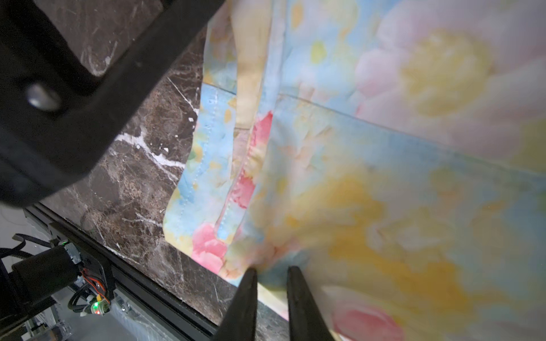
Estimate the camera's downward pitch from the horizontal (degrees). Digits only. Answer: 60
